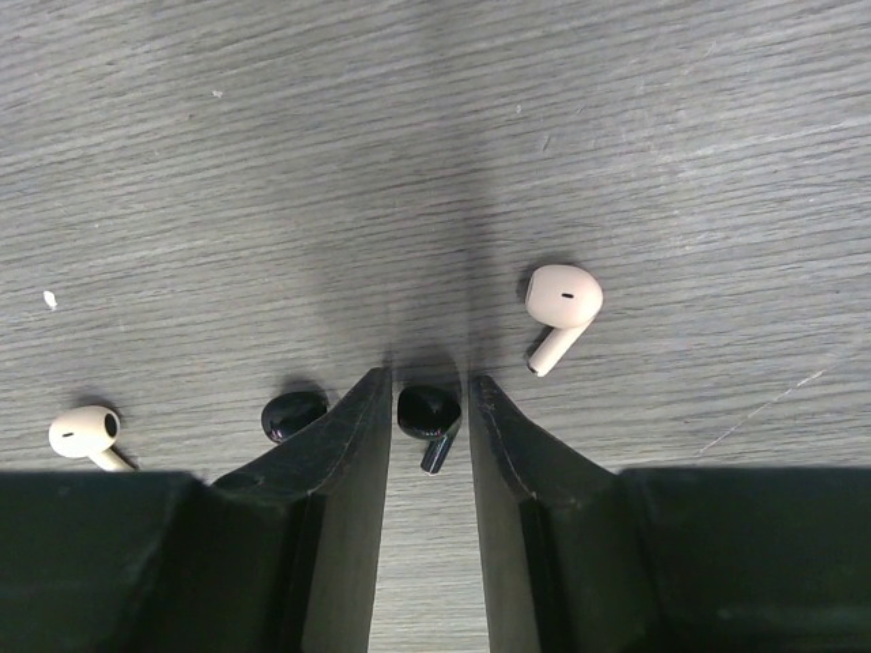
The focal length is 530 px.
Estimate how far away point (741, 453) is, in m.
0.152
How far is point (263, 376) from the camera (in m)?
0.156
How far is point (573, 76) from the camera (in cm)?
11.5
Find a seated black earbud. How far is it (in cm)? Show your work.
Position in the image: (428, 411)
Edges: (402, 429), (457, 429)
Apparent size = 457 - 402 = 55 px
Physical size: about 1.6 cm
Depth = focal length * physical size / apparent size = 530 * 1.6 / 55 = 15.4 cm
